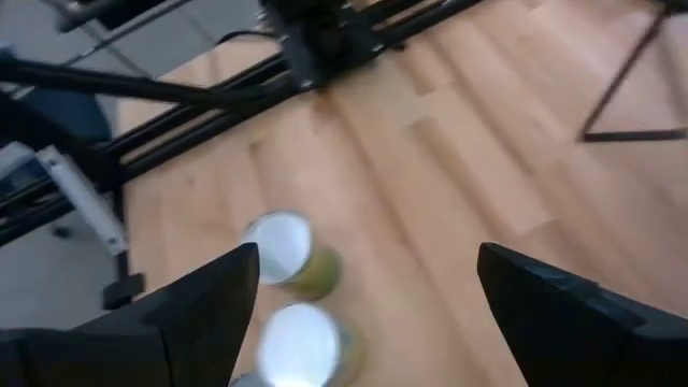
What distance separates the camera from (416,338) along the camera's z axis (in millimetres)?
329

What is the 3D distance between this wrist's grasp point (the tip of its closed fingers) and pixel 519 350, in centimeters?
4.6

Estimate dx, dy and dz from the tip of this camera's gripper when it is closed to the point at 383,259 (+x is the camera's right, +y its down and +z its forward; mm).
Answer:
(32, 48, 259)

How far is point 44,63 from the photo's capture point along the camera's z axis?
35.8cm

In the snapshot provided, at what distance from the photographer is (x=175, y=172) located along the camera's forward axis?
0.50 meters

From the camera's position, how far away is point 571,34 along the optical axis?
1.392ft

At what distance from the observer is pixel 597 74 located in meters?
0.39

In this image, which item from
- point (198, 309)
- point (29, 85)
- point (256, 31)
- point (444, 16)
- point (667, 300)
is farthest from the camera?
point (256, 31)

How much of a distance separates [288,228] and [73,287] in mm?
1699

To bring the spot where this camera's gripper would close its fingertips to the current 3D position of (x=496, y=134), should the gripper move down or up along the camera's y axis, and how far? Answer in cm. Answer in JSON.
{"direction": "up", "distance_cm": 8.8}

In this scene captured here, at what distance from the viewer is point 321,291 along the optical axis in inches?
13.73

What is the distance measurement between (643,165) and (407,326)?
0.28m

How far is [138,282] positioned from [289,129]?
0.27 m

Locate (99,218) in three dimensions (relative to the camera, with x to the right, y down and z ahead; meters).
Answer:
(-0.315, 0.029, 0.448)

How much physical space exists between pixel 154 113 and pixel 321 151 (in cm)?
30.7

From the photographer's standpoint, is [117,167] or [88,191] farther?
[117,167]

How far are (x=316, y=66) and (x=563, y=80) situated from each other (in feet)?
1.00

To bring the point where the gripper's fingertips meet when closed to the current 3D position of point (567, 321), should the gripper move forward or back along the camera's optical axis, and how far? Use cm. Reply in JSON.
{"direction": "back", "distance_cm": 3.7}

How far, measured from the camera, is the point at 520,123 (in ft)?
1.29

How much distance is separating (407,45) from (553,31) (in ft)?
0.59

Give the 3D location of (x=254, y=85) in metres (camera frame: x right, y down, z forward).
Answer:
(-0.133, -0.167, 0.523)

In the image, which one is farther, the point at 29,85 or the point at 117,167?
the point at 117,167

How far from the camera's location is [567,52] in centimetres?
41.6

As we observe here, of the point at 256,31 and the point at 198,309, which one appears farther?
the point at 256,31

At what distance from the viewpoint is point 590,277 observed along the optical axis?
0.31m

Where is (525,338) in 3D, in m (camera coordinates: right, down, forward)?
(0.045, 0.035, 0.086)

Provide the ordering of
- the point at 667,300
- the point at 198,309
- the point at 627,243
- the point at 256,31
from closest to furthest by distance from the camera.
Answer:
the point at 198,309 < the point at 667,300 < the point at 627,243 < the point at 256,31
